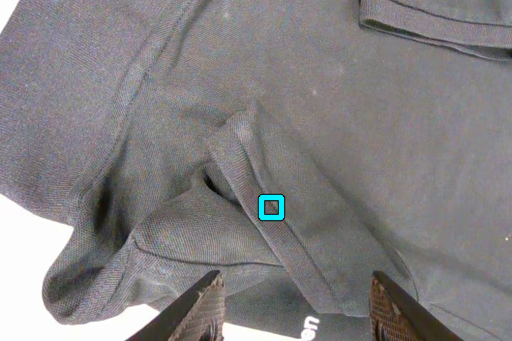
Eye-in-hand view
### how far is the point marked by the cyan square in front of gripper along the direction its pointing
8.4 cm

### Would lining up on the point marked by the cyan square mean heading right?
No

